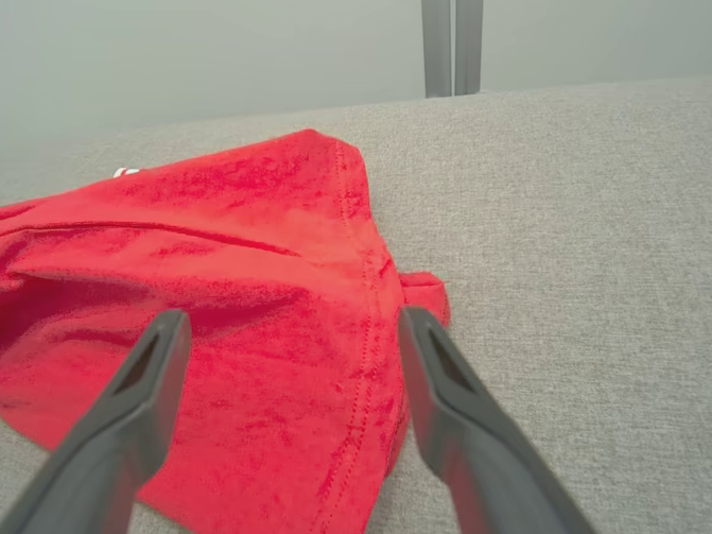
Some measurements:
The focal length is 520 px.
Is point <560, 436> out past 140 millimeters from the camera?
Yes

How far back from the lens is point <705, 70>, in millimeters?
Approx. 714 millimeters

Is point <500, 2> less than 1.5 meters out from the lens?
Yes

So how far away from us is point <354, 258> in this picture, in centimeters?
Approx. 25.5 centimeters

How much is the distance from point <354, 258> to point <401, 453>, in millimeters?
Approx. 91 millimeters

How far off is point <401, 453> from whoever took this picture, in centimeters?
Approx. 21.7 centimeters

